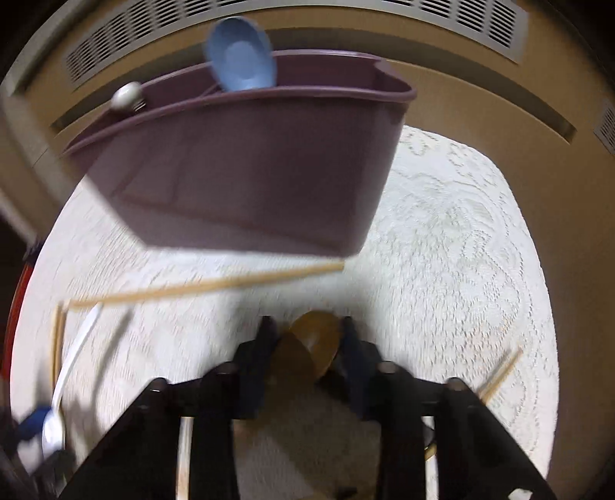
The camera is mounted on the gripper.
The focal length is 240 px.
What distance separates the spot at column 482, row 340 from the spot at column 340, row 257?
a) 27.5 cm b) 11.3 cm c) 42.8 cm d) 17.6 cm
b
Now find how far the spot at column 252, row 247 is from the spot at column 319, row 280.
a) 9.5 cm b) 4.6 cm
b
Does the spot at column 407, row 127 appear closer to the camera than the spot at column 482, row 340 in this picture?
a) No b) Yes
a
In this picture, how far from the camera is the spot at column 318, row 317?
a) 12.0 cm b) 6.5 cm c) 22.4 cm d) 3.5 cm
a
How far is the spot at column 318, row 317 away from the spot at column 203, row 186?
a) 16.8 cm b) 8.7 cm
b
